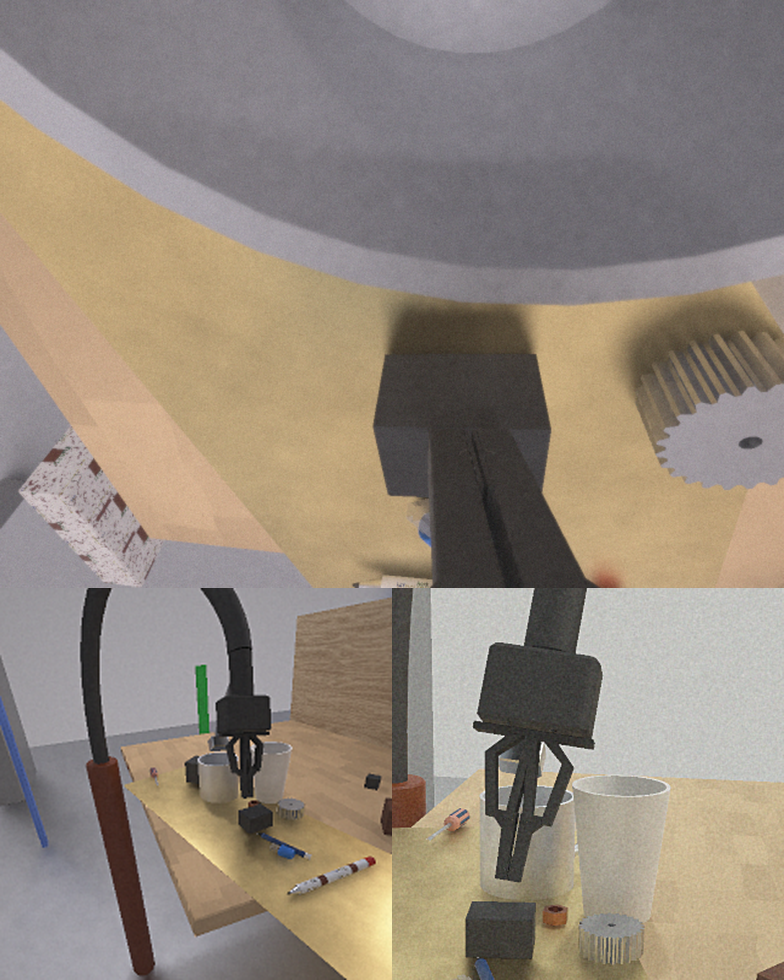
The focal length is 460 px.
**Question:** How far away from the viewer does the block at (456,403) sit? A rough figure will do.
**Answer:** 13cm.

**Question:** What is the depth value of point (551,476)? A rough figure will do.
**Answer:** 19cm.

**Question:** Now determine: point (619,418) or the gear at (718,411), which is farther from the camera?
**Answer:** Point (619,418).

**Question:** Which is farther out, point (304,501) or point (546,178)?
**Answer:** Point (304,501).

